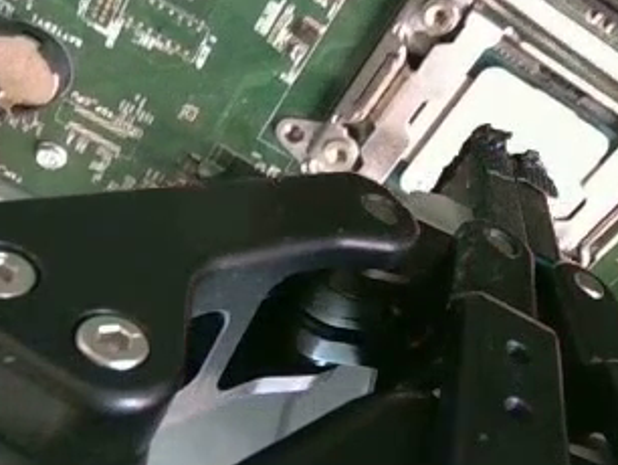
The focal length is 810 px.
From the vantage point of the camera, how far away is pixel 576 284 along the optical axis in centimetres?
12.1

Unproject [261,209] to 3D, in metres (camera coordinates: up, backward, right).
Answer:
(0.003, -0.101, -0.005)

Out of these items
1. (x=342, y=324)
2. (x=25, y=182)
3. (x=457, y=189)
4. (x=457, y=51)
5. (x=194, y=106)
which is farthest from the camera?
(x=25, y=182)

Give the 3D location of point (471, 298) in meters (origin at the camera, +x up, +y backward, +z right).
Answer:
(-0.008, -0.097, 0.020)

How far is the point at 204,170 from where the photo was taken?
228mm

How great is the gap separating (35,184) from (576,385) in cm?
18.4

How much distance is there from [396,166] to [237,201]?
4.41 inches

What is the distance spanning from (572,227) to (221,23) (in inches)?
4.09

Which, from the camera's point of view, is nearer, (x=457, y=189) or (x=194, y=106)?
(x=457, y=189)

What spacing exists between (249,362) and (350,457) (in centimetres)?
3.3

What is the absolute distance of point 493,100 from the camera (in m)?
0.189

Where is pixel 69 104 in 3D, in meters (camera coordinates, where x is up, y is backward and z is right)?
(0.034, -0.224, -0.062)

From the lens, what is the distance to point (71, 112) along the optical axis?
0.740 ft

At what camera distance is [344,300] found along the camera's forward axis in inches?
4.25

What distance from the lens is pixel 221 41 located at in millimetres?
204

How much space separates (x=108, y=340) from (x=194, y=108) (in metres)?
0.149

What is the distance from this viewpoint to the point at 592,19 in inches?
7.00

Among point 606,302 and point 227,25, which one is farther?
point 227,25

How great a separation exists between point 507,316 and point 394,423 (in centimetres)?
2.3

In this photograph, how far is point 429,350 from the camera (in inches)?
3.92

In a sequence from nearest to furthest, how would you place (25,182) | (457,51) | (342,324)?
(342,324) → (457,51) → (25,182)

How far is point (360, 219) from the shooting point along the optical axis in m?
0.107
